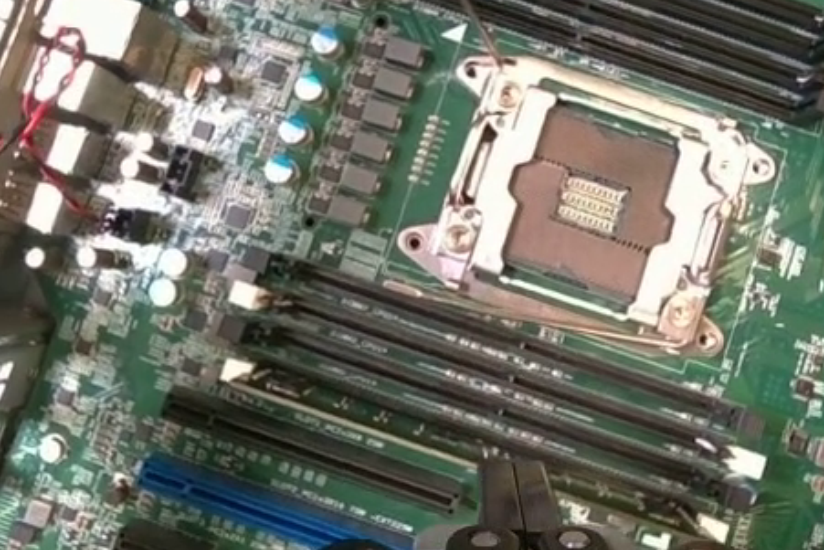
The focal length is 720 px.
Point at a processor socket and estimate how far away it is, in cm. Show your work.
Location: (596, 189)
Endpoints: (457, 167), (723, 249)
Size in pixels = sqrt((723 - 457)**2 + (249 - 167)**2) = 278 px
Actual size ~ 8.5 cm
Depth = focal length * actual size / size in pixels = 720 * 8.5 / 278 = 22.0 cm
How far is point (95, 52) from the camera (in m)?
0.197
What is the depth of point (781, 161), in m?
0.226
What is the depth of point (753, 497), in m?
0.202
